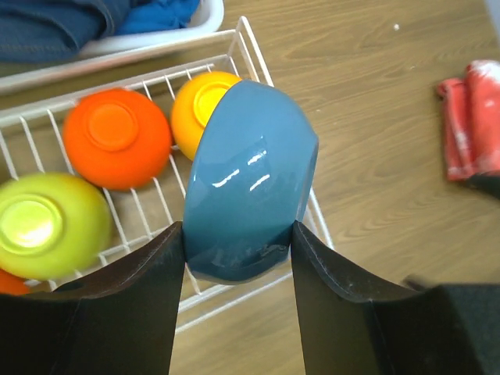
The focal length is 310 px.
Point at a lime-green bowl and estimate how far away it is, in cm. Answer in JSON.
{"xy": [55, 215], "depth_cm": 26.6}
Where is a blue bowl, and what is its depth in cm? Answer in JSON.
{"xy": [251, 180], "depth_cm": 12.8}
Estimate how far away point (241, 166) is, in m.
0.127
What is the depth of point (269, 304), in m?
0.411
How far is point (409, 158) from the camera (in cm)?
49.5
